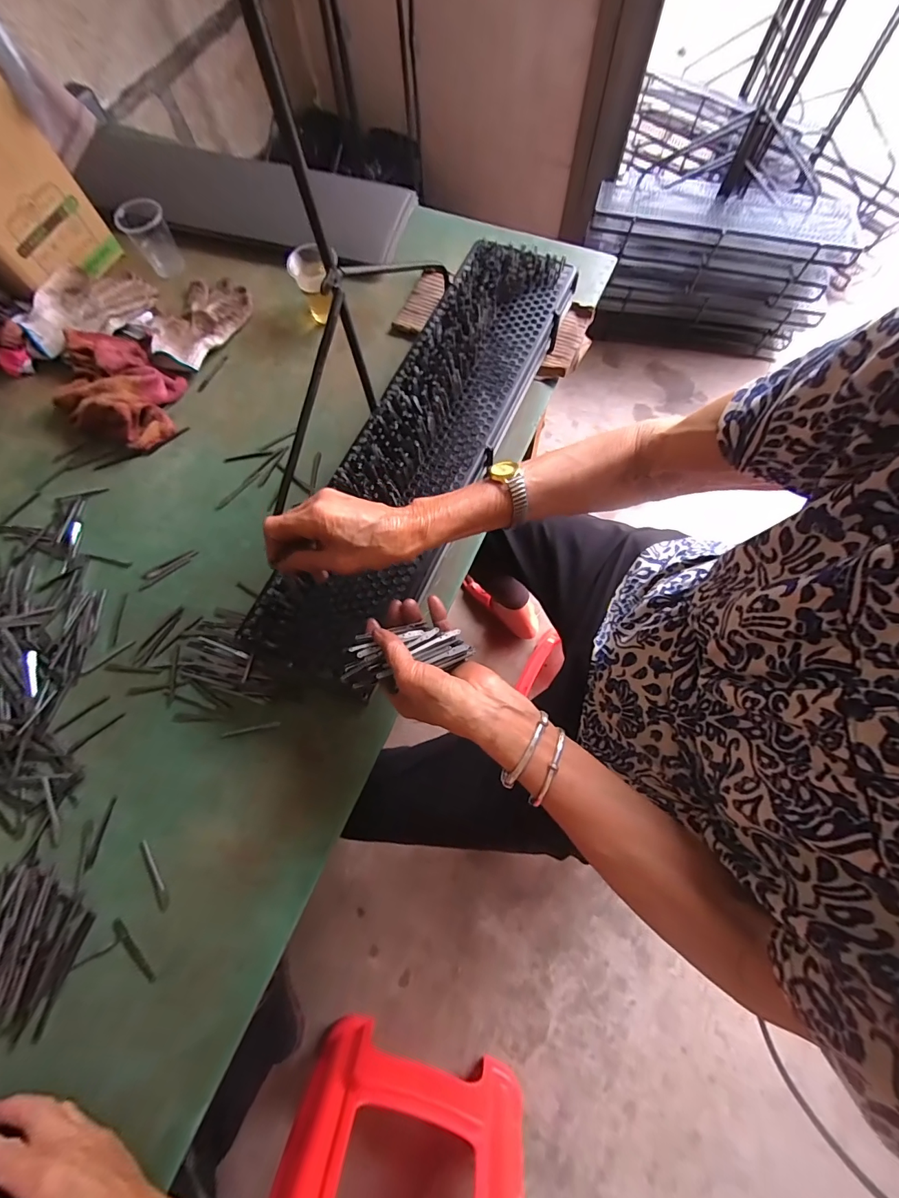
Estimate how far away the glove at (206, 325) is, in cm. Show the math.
Opposite edges: (154, 355), (231, 281)
True size ≈ 15.6 cm
Size in the image = √((231 - 154)² + (355 - 281)²) = 107 px
Focal length ≈ 430 px
Depth = focal length · true size / size in the image = 430 · 15.6 / 107 = 62.7 cm
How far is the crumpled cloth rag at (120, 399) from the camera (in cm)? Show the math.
Opposite edges: (65, 360), (188, 385)
True size ≈ 17.1 cm
Size in the image = √((188 - 65)² + (385 - 360)²) = 126 px
Depth = focal length · true size / size in the image = 430 · 17.1 / 126 = 58.4 cm
